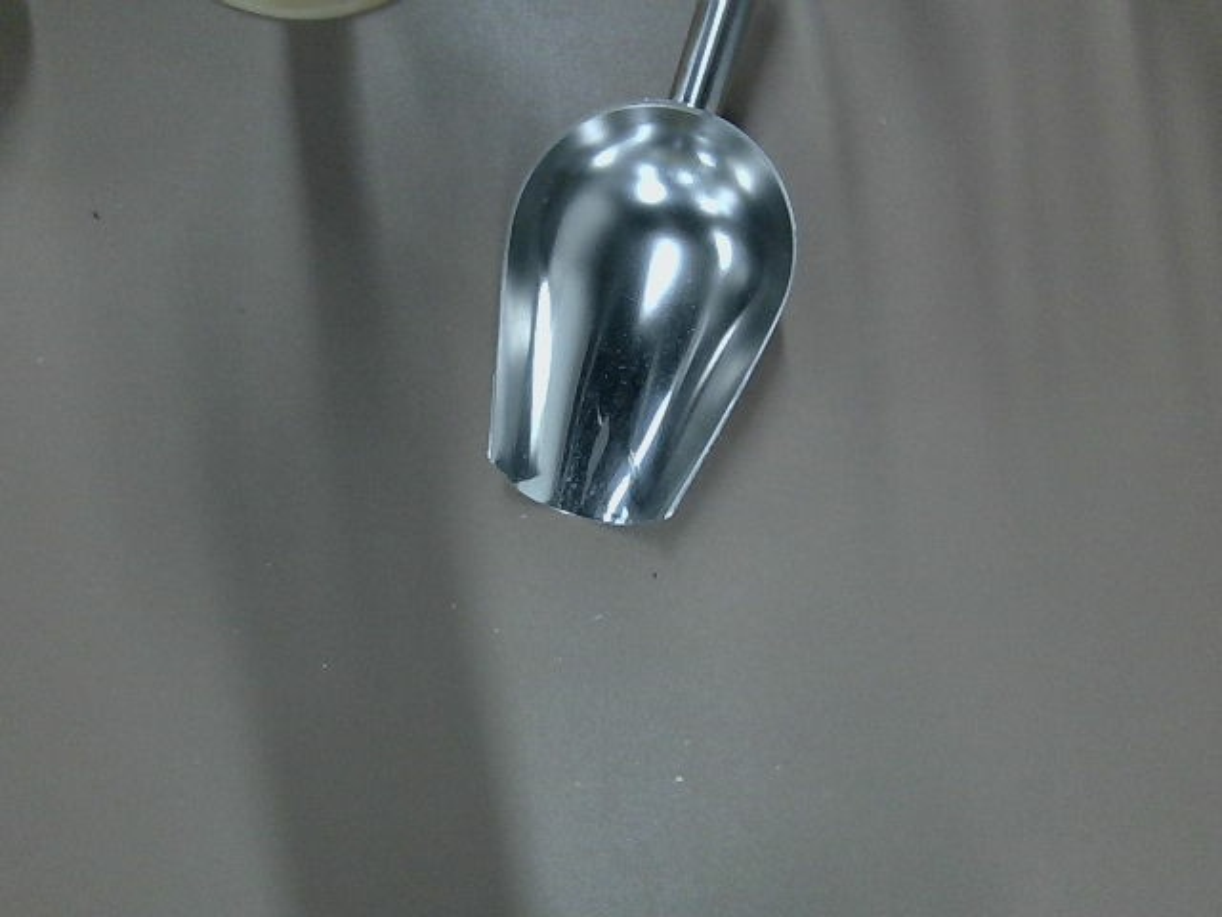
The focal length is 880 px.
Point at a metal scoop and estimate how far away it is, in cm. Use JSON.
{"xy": [652, 237], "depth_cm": 30.1}
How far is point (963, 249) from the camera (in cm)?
33.6
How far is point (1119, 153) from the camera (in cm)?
33.5
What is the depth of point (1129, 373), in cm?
33.7
